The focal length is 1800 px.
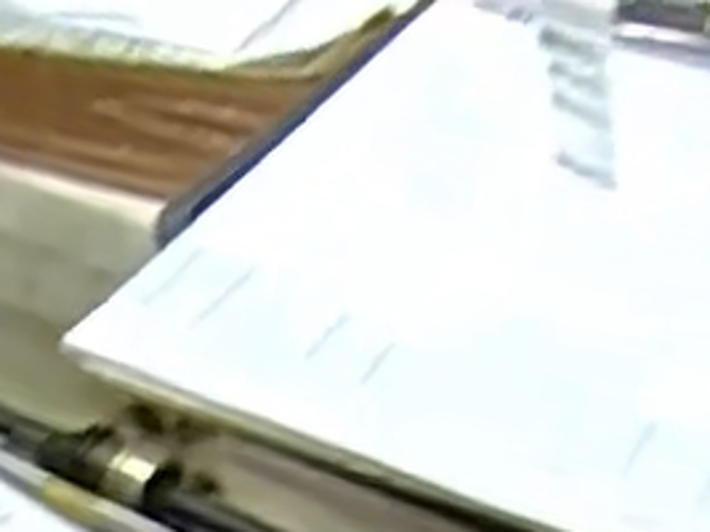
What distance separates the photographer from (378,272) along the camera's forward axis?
55.5cm

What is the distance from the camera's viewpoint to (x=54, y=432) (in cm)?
79.2

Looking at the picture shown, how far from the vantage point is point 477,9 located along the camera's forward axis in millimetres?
696

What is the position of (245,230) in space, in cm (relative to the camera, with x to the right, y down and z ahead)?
(-3.4, -1.1, 56.2)

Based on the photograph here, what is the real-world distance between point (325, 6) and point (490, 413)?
365 mm

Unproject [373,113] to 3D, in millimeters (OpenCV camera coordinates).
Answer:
(6, -53, 625)

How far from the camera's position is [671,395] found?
1.711 feet

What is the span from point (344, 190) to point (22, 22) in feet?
0.965

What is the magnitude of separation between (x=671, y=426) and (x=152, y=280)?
0.153m

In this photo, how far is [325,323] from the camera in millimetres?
539

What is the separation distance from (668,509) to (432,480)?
0.062 meters

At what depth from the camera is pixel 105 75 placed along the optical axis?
2.388ft

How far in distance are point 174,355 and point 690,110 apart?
0.217 metres

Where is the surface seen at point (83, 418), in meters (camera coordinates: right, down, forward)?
(-0.120, 0.068, 0.798)

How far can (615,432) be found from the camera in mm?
514

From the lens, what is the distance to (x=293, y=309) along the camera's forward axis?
540 millimetres

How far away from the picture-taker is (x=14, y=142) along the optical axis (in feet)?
2.492
